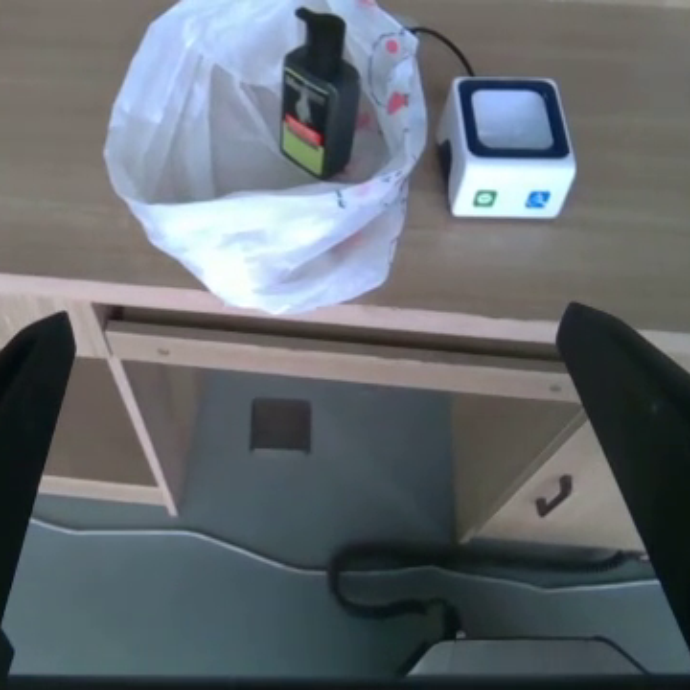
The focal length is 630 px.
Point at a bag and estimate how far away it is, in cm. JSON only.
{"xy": [282, 238], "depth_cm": 45.6}
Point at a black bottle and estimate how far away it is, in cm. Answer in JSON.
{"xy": [321, 77], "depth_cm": 49.5}
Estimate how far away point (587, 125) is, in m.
0.62
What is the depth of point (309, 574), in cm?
108.6
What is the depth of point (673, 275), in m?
0.52
